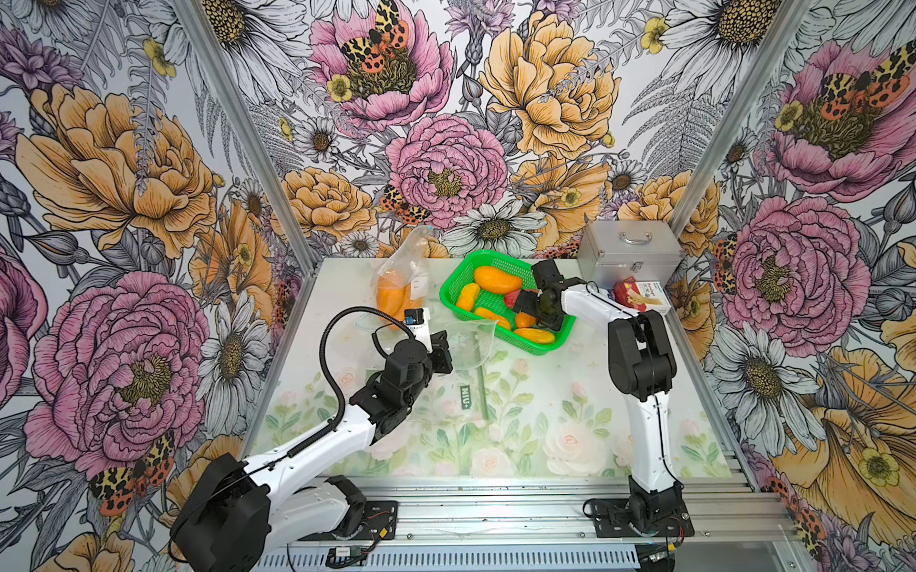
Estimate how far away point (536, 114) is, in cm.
90.5
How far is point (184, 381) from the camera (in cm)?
72.0
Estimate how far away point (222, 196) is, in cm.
83.9
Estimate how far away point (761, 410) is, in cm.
83.4
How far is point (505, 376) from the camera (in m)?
0.974
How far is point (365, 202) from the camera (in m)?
1.091
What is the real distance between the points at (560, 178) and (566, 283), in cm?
39.4
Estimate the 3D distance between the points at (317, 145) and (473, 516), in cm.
97.4
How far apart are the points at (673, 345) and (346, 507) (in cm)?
93.0
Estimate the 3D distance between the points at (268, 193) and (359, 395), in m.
0.723
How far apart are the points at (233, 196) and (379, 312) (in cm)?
52.7
